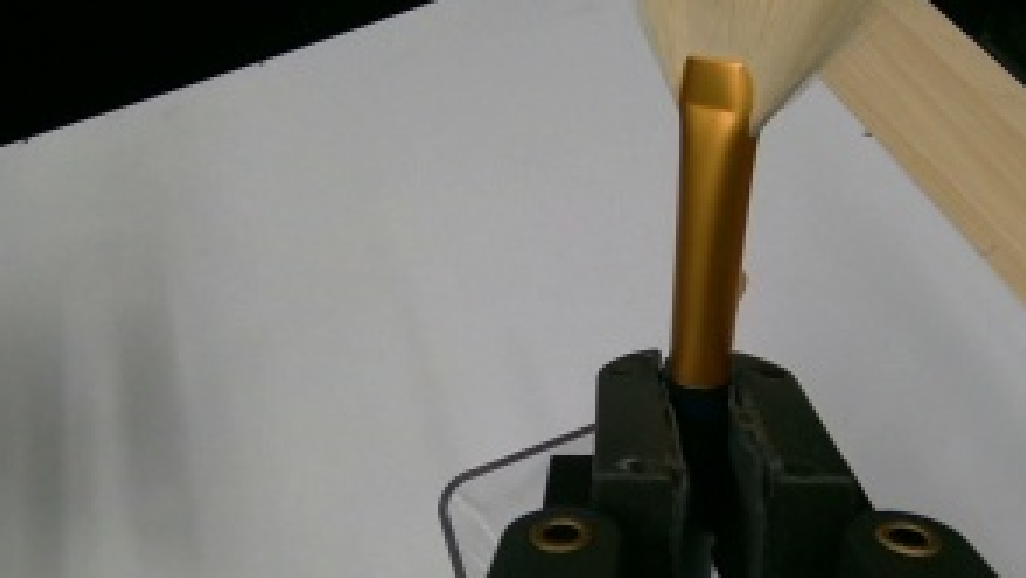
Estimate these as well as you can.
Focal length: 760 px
- Camera distance of the gold ferrule at 719,138 in metres?
= 0.081
- Could you tell me how long the gold ferrule at 719,138 is in the real world in metres?
= 0.037
